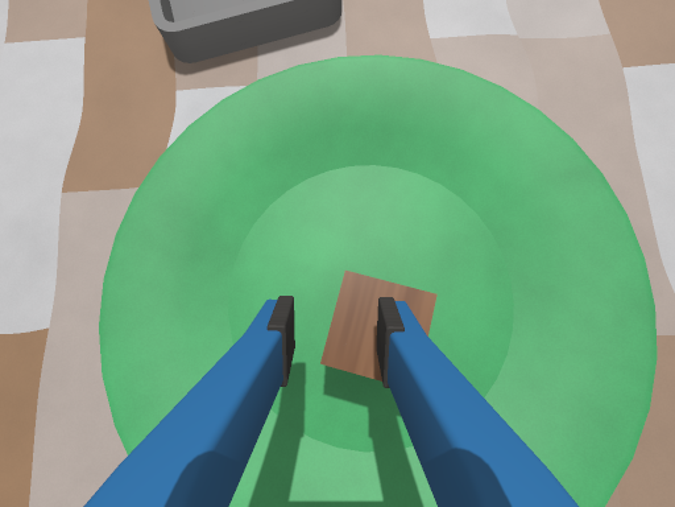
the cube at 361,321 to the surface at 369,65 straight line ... 12.9 cm
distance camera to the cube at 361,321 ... 14.2 cm
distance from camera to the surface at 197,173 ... 18.3 cm
